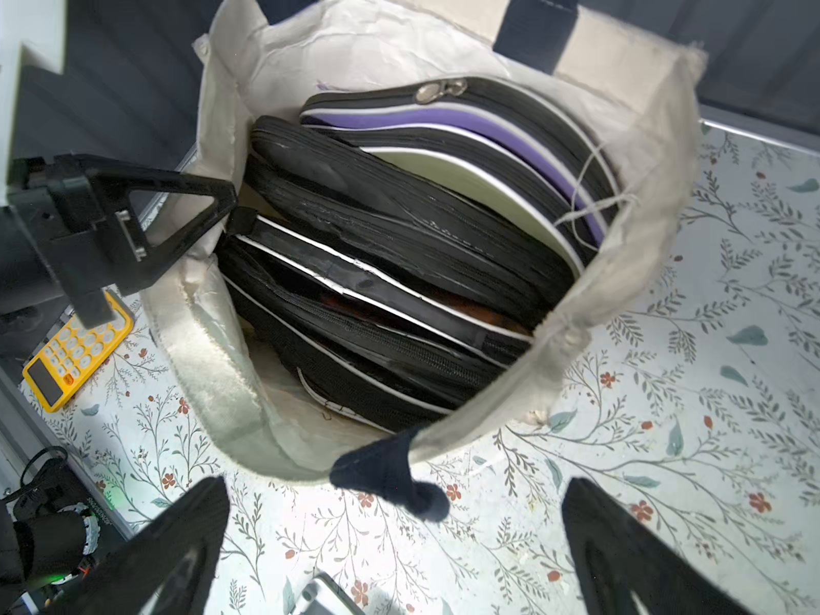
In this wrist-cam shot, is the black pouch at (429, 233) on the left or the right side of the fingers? right
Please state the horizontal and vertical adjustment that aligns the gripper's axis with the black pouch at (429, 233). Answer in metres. 0.017 right, then 0.024 up
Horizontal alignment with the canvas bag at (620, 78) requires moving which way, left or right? right
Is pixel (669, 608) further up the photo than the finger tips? no
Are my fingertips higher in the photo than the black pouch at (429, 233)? no
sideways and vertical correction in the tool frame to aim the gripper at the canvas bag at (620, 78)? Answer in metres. 0.111 right, then 0.105 up
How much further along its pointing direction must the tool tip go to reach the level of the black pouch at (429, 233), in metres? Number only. 0.160
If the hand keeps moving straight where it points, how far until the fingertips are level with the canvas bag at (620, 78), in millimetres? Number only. 144
